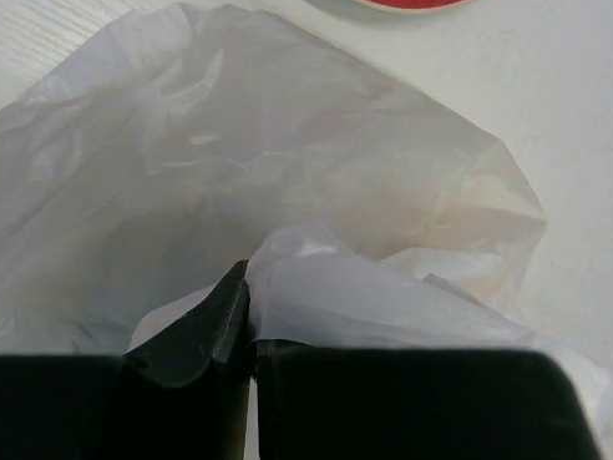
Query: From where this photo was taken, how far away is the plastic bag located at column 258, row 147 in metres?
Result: about 0.258 m
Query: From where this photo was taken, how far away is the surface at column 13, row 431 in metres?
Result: about 0.030 m
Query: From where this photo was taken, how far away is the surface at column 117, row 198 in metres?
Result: about 0.243 m
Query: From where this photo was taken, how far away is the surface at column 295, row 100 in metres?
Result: about 0.264 m
